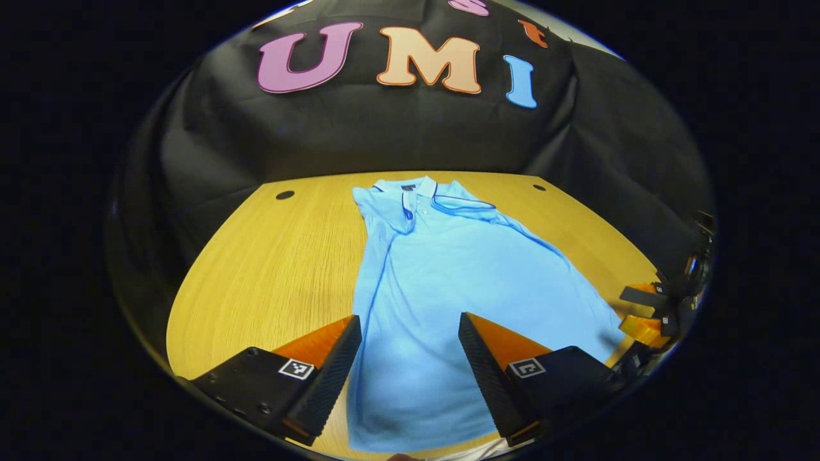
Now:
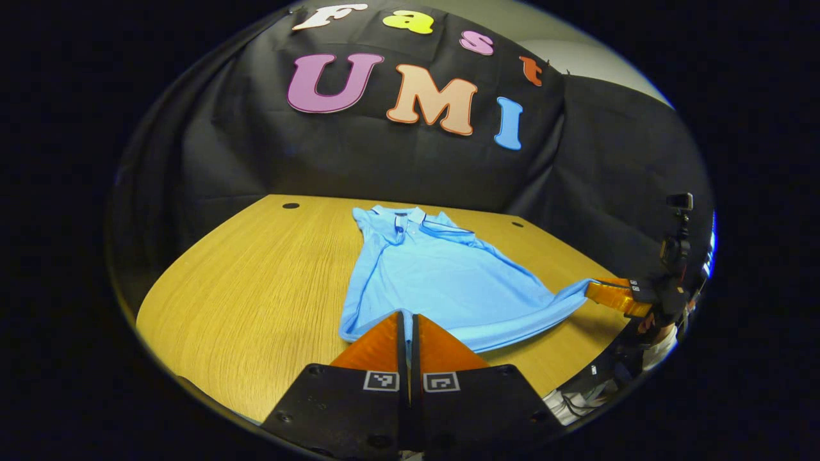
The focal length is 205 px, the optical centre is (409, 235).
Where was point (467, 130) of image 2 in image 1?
[475, 89]
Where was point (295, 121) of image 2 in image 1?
[272, 104]
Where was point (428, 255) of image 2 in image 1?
[446, 244]
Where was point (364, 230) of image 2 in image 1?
[366, 218]
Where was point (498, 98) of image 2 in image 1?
[505, 57]
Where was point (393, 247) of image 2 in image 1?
[402, 237]
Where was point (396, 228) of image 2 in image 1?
[404, 210]
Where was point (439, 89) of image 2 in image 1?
[436, 48]
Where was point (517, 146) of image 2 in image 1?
[532, 104]
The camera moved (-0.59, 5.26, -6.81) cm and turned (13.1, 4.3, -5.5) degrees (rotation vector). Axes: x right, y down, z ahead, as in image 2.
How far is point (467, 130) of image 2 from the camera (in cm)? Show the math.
Match in image 1: (475, 89)
Lens distortion: too large to triangulate
Estimated depth ≈ 67.1 cm
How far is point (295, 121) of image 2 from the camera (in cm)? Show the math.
Match in image 1: (272, 104)
Lens distortion: too large to triangulate
Estimated depth ≈ 50.0 cm
